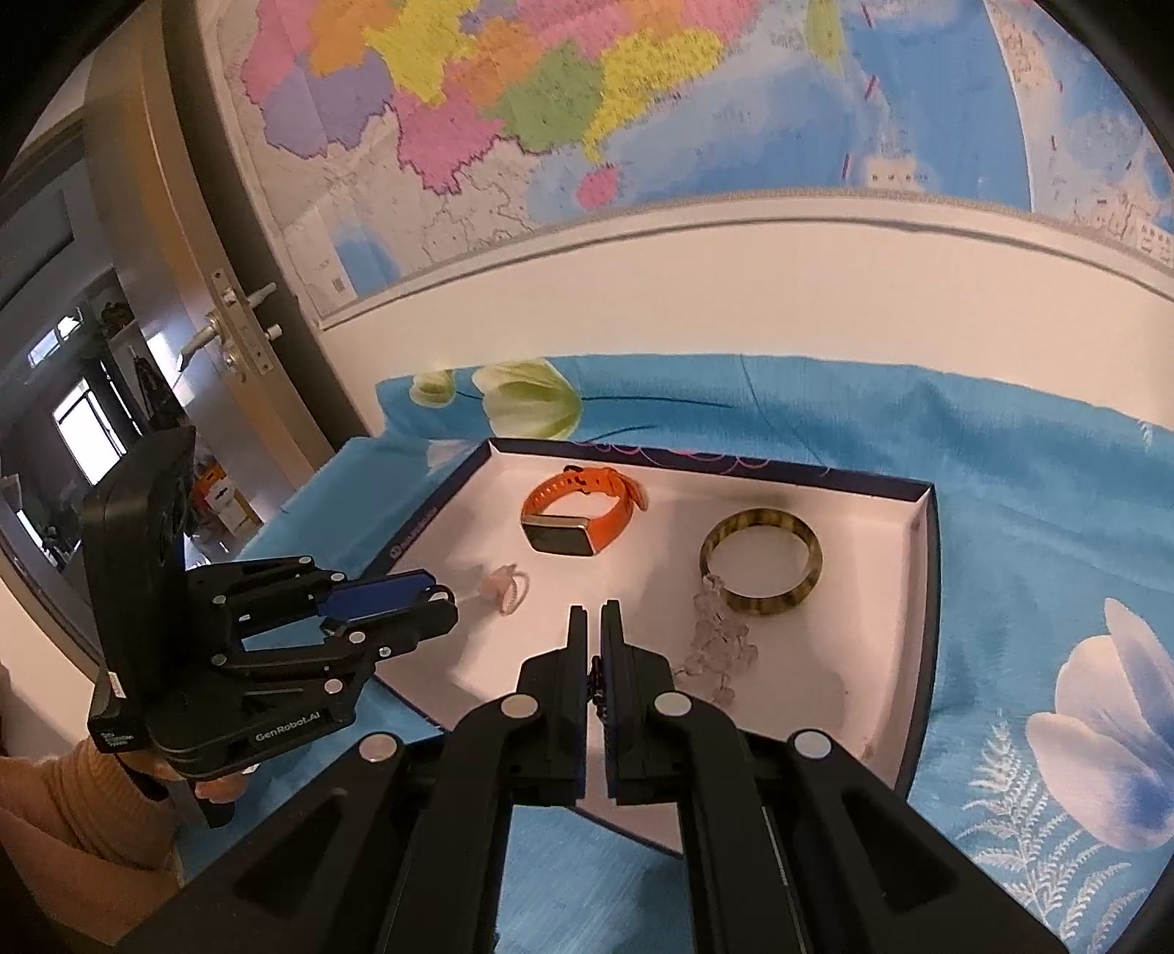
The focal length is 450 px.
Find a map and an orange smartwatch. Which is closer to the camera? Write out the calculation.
Map: pixel (425, 157), depth: about 27.7 cm
Orange smartwatch: pixel (552, 534), depth: about 25.1 cm
Depths: 25.1 < 27.7
Closer: orange smartwatch
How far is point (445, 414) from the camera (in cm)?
47.2
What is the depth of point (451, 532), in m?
0.30
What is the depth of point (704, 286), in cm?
26.9
